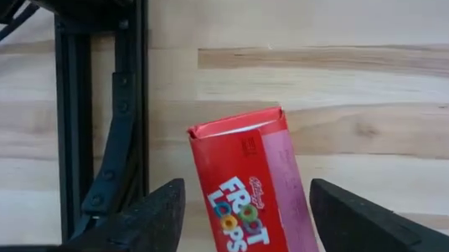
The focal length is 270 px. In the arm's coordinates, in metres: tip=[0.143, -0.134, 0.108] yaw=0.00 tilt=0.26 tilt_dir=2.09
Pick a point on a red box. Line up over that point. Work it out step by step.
Red box: at (266, 245)
Going straight down, the gripper lands at: (248, 189)
Error right in the image ≈ 0.007 m
Error up in the image ≈ -0.023 m
Image right, in the arm's axes = (cos(yaw), sin(yaw)) = (cos(0.00), sin(0.00)) = (1.000, 0.000)
Image up, in the arm's axes = (-sin(yaw), cos(yaw)) = (0.000, 1.000)
Move = error right · image right + error up · image up = 0.007 · (1.000, 0.000) + (-0.023) · (0.000, 1.000) = (0.007, -0.023) m
Goal = tip + move = (0.143, -0.134) + (0.007, -0.023) = (0.150, -0.157) m
Length of the move = √(0.007² + (-0.023)²) = 0.024 m
Lined up to begin with (within 0.02 m)? 0.024 ≥ 0.02, so no
